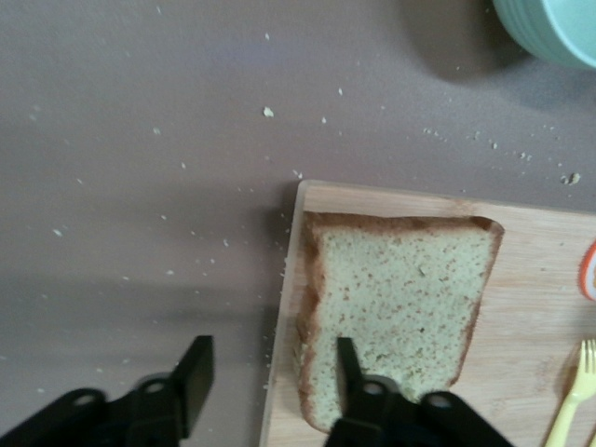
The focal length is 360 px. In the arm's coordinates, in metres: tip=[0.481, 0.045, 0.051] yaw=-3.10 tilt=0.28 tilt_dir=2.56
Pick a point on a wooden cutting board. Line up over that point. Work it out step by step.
Wooden cutting board: pixel (521, 278)
Where the gripper would land: (260, 298)
Error right in the image ≈ 0.175 m
Error up in the image ≈ 0.000 m
Image right, in the arm's axes = (cos(yaw), sin(yaw)) = (cos(-3.10), sin(-3.10)) = (-0.999, -0.042)
Image up, in the arm's axes = (-sin(yaw), cos(yaw)) = (0.042, -0.999)
Move = error right * image right + error up * image up = 0.175 * (-0.999, -0.042) + 0.000 * (0.042, -0.999) = (-0.175, -0.007) m
New position = tip + move = (0.481, 0.045) + (-0.175, -0.007) = (0.306, 0.038) m
Distance to move = sqrt((-0.175)^2 + (-0.007)^2) = 0.175 m
Already lined up (within 0.02 m)? 0.175 >= 0.02, so no
